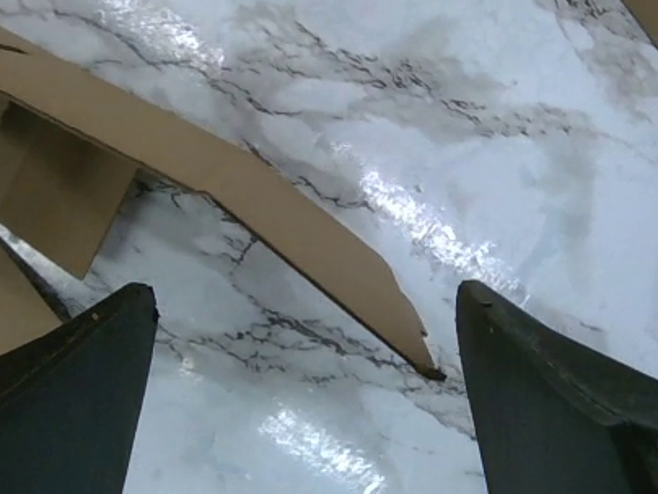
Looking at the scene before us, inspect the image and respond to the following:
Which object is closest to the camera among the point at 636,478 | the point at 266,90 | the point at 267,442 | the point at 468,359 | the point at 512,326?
the point at 636,478

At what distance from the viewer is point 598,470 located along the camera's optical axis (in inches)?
2.86

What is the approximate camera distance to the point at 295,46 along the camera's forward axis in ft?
0.692

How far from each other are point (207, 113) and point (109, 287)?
6.8cm

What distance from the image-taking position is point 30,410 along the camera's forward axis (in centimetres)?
8.9

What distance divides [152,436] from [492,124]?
0.162 meters

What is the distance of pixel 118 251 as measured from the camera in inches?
8.56

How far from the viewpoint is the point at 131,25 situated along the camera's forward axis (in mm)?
205

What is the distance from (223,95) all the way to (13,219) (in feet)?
0.265

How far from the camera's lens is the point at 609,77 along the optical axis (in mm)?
222

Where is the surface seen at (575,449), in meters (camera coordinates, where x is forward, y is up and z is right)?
(0.079, -0.025, 0.030)

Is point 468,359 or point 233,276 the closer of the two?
point 468,359

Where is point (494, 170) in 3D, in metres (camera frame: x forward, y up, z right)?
(0.224, 0.027, 0.058)

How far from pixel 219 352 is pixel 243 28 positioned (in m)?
0.111

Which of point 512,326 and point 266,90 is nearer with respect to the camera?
point 512,326

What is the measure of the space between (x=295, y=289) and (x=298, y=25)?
0.090 metres

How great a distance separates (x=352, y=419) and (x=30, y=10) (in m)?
0.177

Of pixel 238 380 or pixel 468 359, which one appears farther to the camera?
pixel 238 380

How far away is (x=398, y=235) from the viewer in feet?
0.739

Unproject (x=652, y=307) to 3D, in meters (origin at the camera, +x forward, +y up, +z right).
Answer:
(0.238, -0.022, 0.120)

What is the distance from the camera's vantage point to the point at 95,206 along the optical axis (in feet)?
0.693

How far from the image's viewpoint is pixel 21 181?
0.209 meters

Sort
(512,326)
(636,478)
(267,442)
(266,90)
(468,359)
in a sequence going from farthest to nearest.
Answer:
(267,442) → (266,90) → (468,359) → (512,326) → (636,478)
